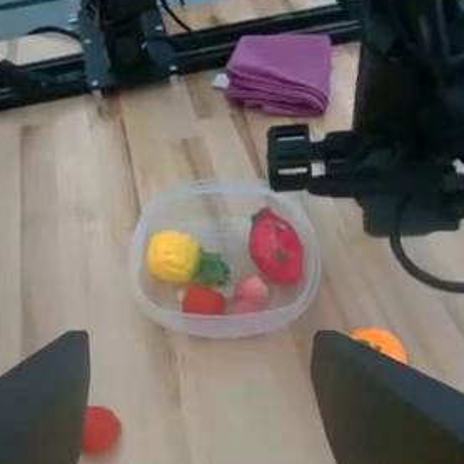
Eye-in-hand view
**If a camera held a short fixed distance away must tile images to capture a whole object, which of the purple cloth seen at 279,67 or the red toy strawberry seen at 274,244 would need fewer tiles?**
the red toy strawberry

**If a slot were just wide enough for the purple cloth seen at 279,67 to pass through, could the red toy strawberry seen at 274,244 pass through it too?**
yes

